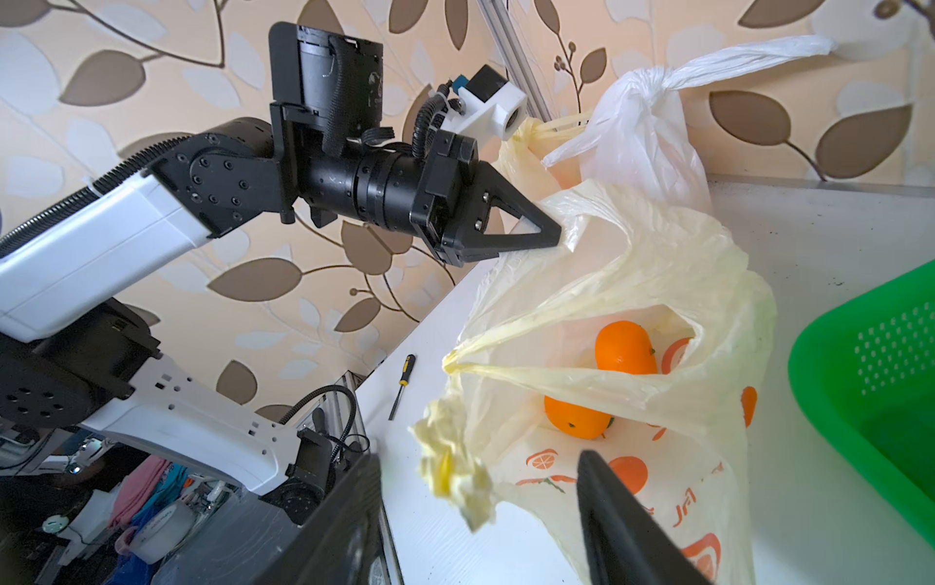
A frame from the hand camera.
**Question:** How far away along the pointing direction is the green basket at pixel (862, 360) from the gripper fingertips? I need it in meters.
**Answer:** 0.148m

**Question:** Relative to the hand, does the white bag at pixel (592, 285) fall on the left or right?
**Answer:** right

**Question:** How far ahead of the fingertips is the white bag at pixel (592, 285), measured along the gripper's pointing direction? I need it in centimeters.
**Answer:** 11.5cm

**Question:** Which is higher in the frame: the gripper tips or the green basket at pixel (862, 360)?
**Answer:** the green basket at pixel (862, 360)

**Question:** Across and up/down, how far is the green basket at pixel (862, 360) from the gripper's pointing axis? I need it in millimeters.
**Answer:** right 306mm / down 77mm

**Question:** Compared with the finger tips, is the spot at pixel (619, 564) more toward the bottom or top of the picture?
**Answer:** bottom

